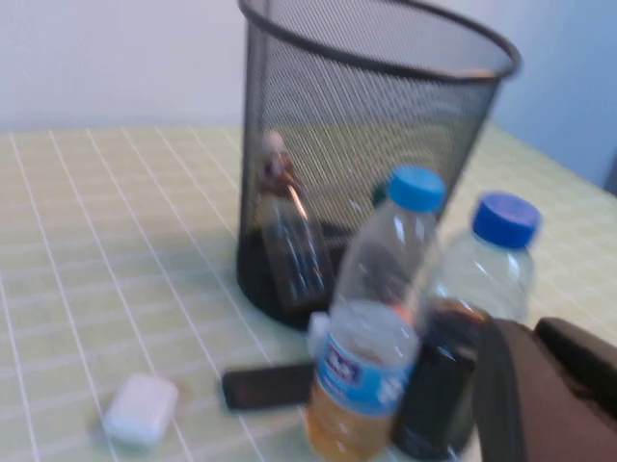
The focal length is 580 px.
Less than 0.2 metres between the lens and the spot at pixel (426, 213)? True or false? false
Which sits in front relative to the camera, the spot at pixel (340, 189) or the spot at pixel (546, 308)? the spot at pixel (340, 189)
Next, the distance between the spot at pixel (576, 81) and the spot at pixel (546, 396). approx. 1.24 metres
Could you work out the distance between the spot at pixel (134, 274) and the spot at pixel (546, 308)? approx. 0.44 metres
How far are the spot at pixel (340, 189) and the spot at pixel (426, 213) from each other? approx. 0.14 metres
